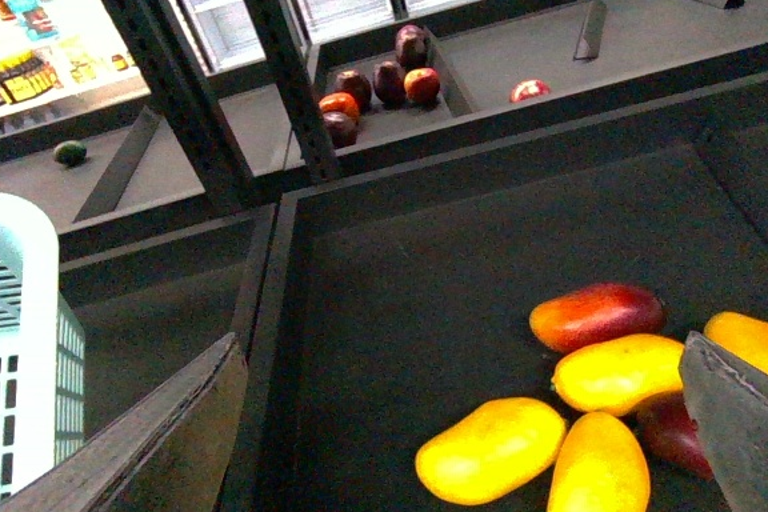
Estimate, in the real 3D scene, the distance from the yellow mango at column 492, row 451 to the small dark green fruit at column 70, row 152. [inches] Leave out the unit.
Answer: 56.6
How far is the small dark green fruit from where the picture was taken, in inches? Leave out the unit.
Answer: 55.5
Okay, and how long is the yellow mango, in inches? Leave out the unit.
Answer: 4.7
